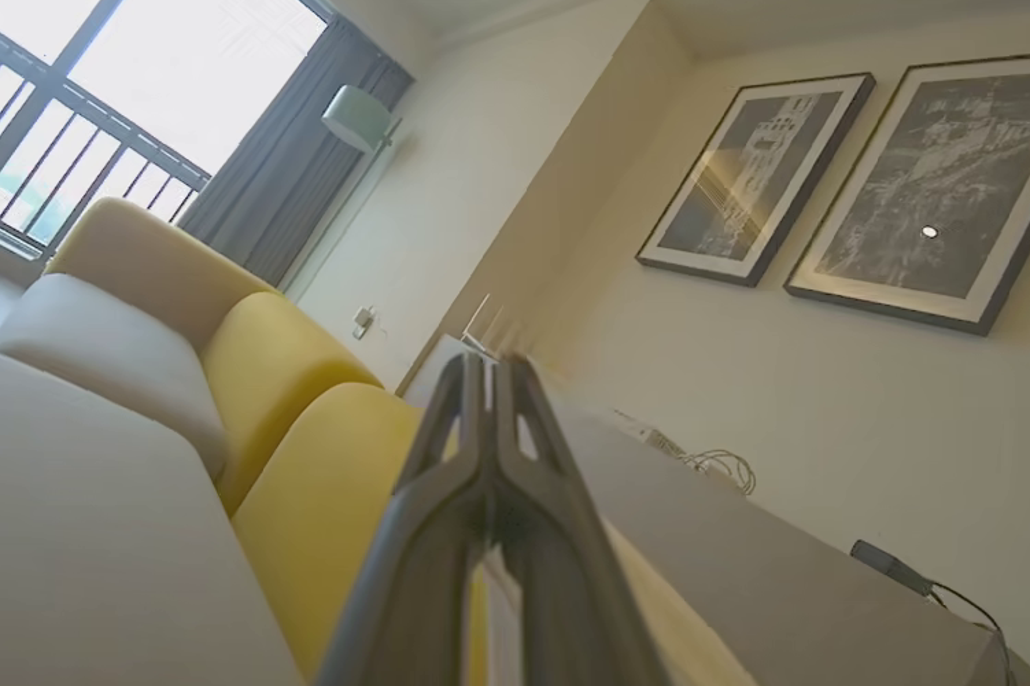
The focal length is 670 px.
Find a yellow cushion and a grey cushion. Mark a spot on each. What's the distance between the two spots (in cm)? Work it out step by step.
Yellow cushion: at (279, 360), depth: about 178.9 cm
Grey cushion: at (77, 332), depth: about 166.5 cm
Offset in the image plane: about 47.9 cm
Depth offset = 178.9 - 166.5 = 12.4 cm
Distance = sqrt(offset in the image plane^2 + depth offset^2) = sqrt(47.9^2 + 12.4^2) = 49.5 cm
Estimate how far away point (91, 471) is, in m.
1.022
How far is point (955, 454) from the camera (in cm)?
101.2
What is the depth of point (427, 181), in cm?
257.4
